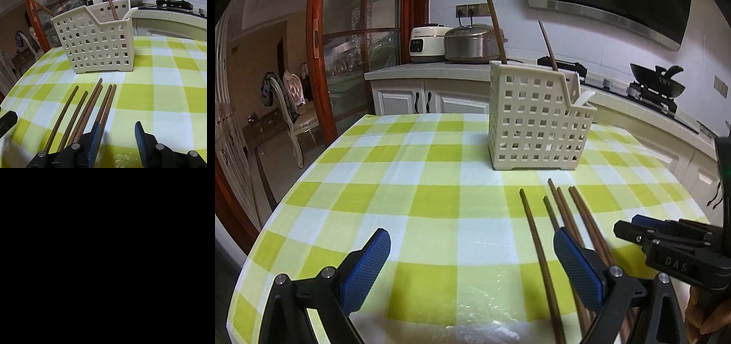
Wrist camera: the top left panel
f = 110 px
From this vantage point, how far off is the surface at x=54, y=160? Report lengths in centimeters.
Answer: 6.5
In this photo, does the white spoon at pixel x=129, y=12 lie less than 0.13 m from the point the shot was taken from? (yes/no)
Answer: No
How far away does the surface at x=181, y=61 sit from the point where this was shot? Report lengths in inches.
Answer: 8.9
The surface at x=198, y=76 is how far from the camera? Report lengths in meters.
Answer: 0.175
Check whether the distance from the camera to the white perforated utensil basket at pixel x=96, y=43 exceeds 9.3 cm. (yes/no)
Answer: Yes
